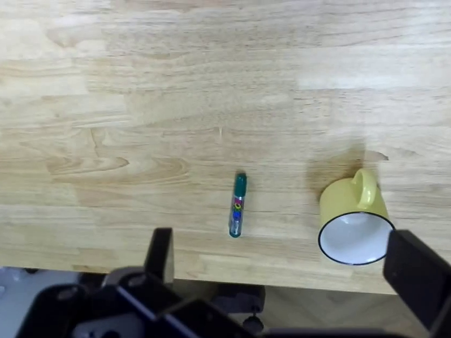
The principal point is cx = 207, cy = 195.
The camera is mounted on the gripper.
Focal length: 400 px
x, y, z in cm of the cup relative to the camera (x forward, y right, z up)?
(57.9, 22.0, -4.5)
